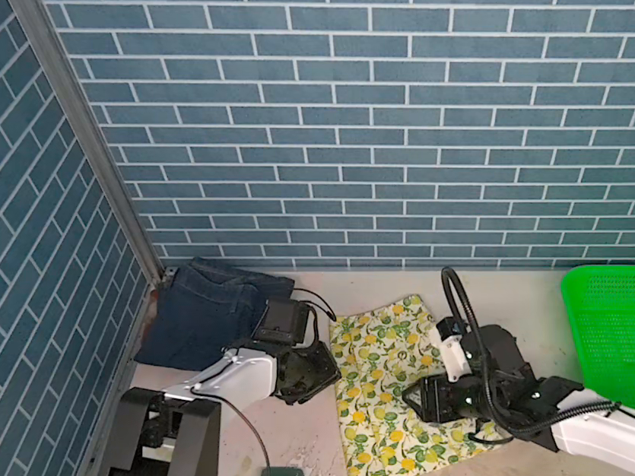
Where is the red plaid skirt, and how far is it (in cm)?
(155, 294), 112.0 cm
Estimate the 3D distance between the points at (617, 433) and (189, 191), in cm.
93.1
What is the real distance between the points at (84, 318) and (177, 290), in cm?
16.8
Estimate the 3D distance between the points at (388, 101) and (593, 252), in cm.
57.7
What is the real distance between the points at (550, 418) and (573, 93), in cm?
61.4
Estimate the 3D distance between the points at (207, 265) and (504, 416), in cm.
73.4
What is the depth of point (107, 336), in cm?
108.8
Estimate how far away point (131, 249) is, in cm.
119.5
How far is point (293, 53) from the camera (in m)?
0.910
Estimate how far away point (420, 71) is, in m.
0.933
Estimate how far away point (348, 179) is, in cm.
110.5
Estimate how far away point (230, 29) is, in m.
0.882
